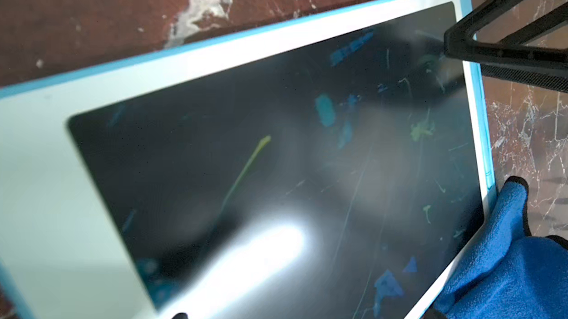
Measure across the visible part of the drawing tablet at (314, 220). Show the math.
Actual size ~ 30.3 cm
Edge pixels: (5, 293), (493, 178)
Size in pixels = sqrt((493 - 5)**2 + (293 - 178)**2) = 501 px
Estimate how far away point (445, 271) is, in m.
0.228
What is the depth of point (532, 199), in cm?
33.2
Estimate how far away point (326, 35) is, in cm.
15.3
